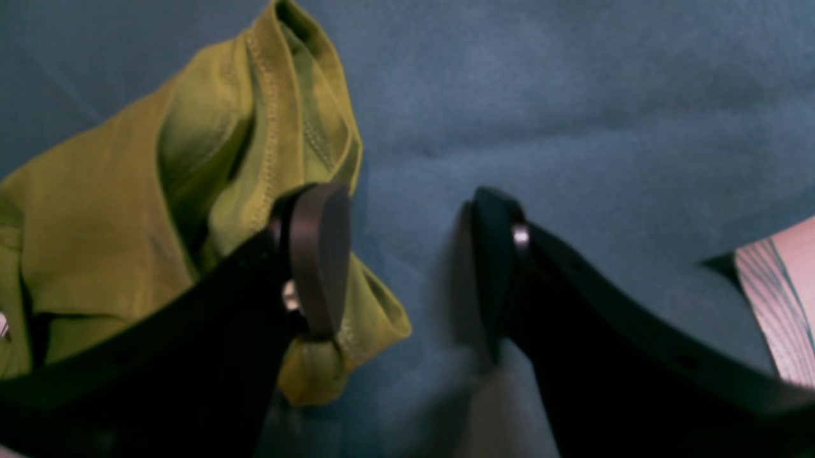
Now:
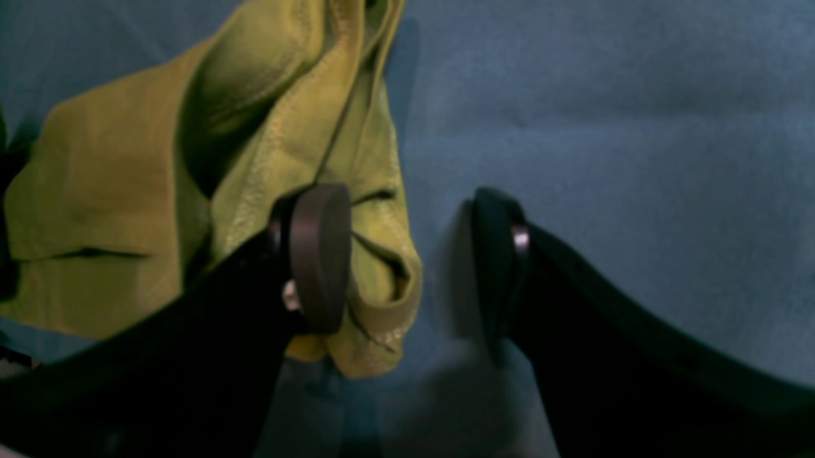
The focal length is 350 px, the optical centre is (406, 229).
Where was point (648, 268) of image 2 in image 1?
hidden
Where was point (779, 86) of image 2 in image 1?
[638, 95]
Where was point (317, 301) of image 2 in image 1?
on the gripper
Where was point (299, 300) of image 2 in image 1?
on the gripper
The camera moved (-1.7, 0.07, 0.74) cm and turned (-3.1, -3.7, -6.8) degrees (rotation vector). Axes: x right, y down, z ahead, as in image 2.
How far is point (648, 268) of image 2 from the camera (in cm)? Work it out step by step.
Same point in image 1: hidden, so can't triangulate
Depth by eye ≈ 10.1 cm
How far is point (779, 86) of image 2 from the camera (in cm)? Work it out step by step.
Same point in image 1: (638, 95)
Lens distortion: too large to triangulate
Depth by eye ≈ 8.8 cm
